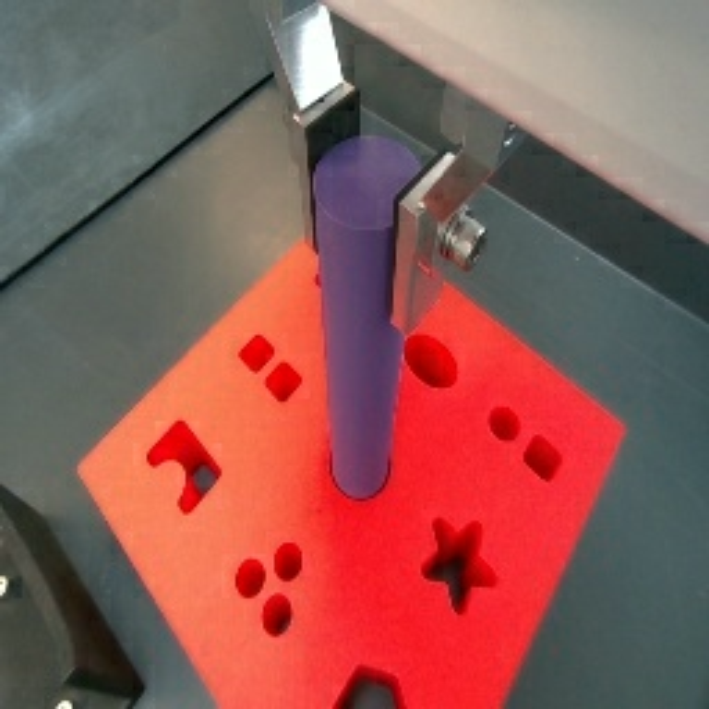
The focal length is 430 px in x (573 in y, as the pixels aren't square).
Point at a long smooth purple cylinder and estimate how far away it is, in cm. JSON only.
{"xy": [358, 184], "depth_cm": 12.5}
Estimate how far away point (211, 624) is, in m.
0.21
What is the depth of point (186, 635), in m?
0.21
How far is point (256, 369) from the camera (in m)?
0.29
